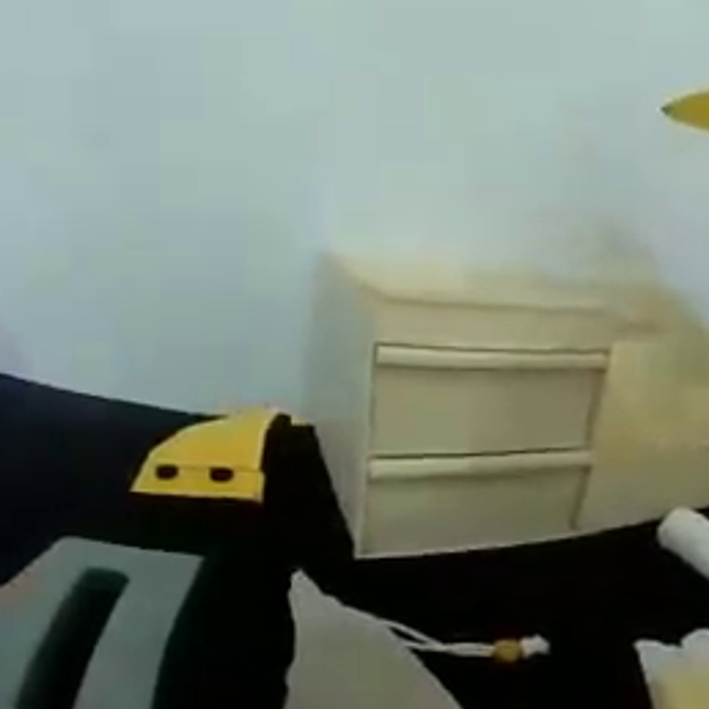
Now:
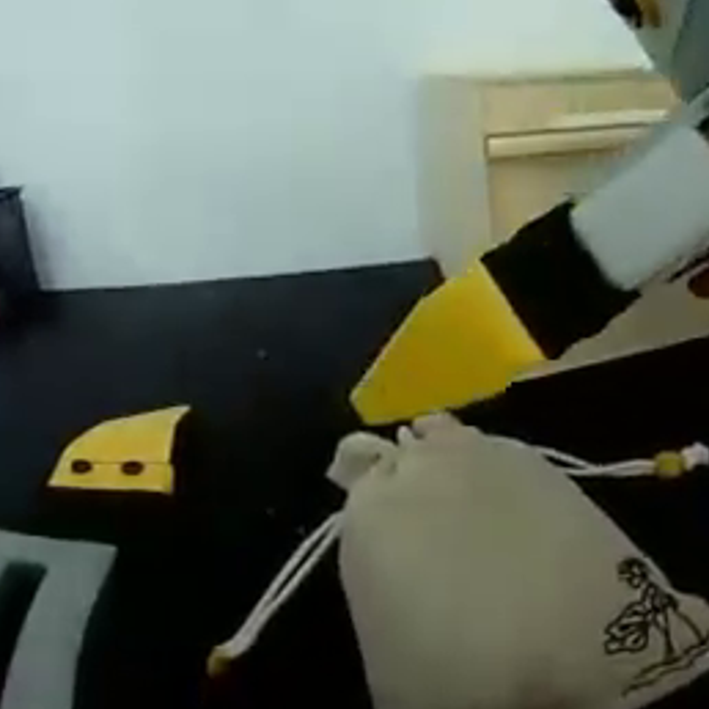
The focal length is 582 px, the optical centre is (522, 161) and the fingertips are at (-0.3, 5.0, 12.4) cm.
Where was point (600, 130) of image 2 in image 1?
[482, 354]
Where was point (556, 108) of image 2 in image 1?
[444, 329]
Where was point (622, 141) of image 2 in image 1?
[501, 365]
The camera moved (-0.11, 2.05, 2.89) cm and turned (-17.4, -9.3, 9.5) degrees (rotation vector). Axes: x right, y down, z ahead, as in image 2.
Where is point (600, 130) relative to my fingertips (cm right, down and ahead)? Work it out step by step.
Match in image 1: (482, 354)
Lens distortion: too large to triangulate
Depth ≈ 26.2 cm
Right of the camera = (x − centre x) × depth / focal length = (600 − 522) × 26.2 / 582 = 3.5 cm
Down from the camera = (y − centre y) × depth / focal length = (130 − 161) × 26.2 / 582 = -1.4 cm
From the fingertips = (right, down, depth) − fingertips = (3.5, -1.4, 26.2) − (-0.3, 5.0, 12.4) = (3.8, -6.4, 13.8) cm
Between the fingers? no
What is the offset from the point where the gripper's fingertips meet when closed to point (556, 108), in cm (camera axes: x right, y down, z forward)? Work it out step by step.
Match in image 1: (444, 329)
Lens distortion: too large to triangulate
Depth ≈ 25.4 cm
Right of the camera = (x − centre x) × depth / focal length = (556 − 522) × 25.4 / 582 = 1.5 cm
Down from the camera = (y − centre y) × depth / focal length = (108 − 161) × 25.4 / 582 = -2.3 cm
From the fingertips = (right, down, depth) − fingertips = (1.5, -2.3, 25.4) − (-0.3, 5.0, 12.4) = (1.8, -7.3, 13.0) cm
Between the fingers? no
